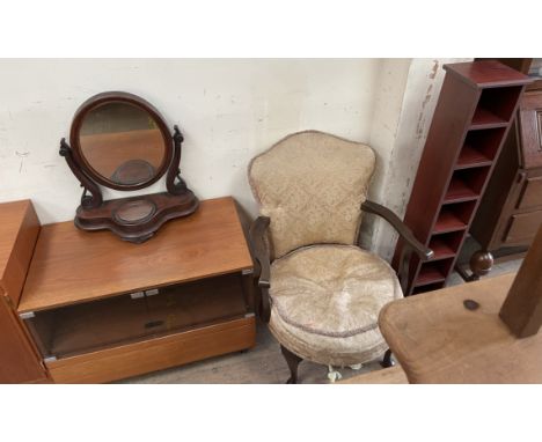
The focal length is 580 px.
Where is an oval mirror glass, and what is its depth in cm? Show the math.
Position in the image: (122, 144)
Opposite edges: (86, 115), (156, 172)
Size in pixels = √((156 − 86)² + (172 − 115)²) = 90 px
True size ≈ 34.2 cm
Depth = focal length × true size ÷ size in pixels = 580 × 34.2 ÷ 90 = 220.4 cm
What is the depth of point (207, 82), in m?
2.154
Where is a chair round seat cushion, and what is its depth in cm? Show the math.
Position in the image: (331, 302)
Opposite edges: (270, 294), (401, 296)
Size in pixels = √((401 − 270)² + (296 − 294)²) = 131 px
True size ≈ 48.0 cm
Depth = focal length × true size ÷ size in pixels = 580 × 48.0 ÷ 131 = 212.5 cm
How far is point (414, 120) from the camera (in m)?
2.234
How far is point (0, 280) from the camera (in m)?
1.892
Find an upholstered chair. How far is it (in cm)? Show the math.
Position in the image: (322, 251)
Opposite edges: (304, 133), (334, 374)
Size in pixels = √((334 − 304)² + (374 − 133)²) = 243 px
True size ≈ 95.8 cm
Depth = focal length × true size ÷ size in pixels = 580 × 95.8 ÷ 243 = 228.7 cm
